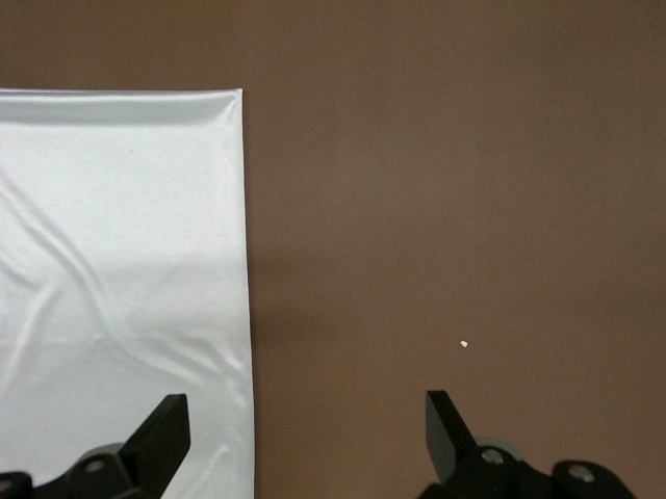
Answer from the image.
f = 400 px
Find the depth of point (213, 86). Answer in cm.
Estimated at 52.6 cm.
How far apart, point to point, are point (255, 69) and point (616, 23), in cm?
Looks like 49.2 cm.
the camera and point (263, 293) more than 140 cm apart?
No
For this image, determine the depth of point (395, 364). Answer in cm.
Depth: 57.4 cm.
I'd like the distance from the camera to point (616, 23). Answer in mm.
Somewhere near 542 mm.
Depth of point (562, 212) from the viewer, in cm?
About 56.4 cm from the camera.
